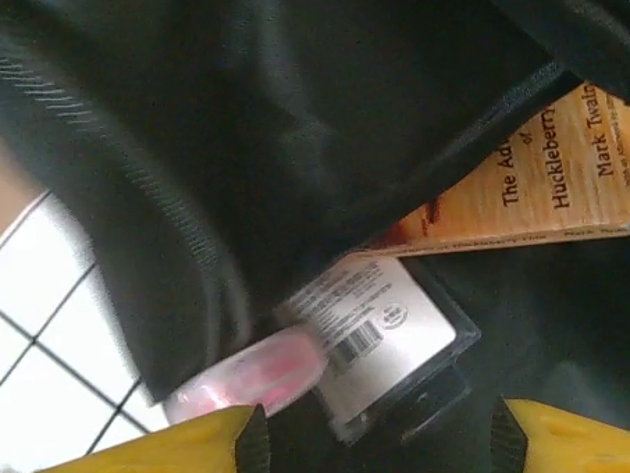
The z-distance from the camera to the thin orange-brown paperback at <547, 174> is 0.269 m.
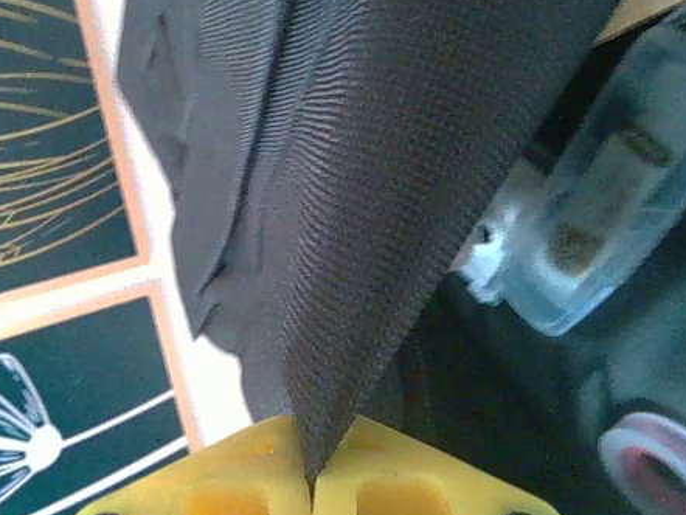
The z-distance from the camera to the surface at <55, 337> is 0.584 m.
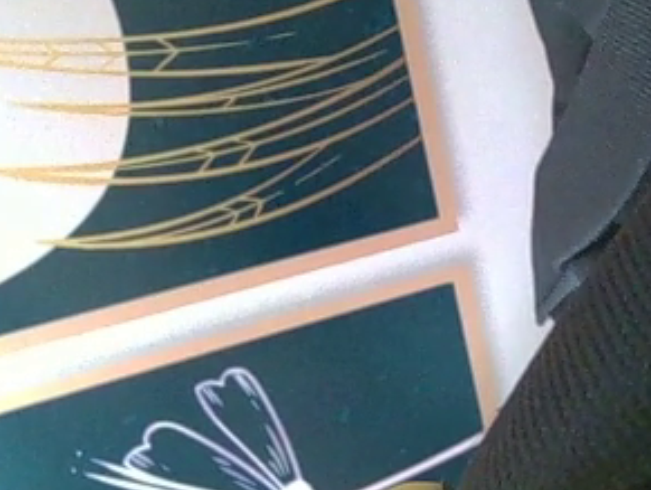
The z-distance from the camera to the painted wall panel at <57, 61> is 0.505 m.
